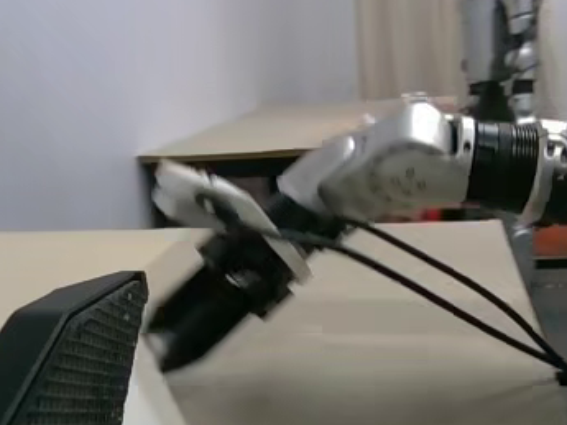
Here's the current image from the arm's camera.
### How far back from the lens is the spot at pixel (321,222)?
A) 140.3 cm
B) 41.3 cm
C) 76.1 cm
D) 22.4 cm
B

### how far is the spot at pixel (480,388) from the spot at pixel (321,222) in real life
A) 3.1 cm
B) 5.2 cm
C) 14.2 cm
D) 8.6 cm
C

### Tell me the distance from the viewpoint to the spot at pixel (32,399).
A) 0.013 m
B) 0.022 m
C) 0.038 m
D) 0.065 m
D

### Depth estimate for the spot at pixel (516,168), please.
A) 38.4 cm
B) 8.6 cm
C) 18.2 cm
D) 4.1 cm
A

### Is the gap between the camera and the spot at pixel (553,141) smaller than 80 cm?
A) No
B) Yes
B

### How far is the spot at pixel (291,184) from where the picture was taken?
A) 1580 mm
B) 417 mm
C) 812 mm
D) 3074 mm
B

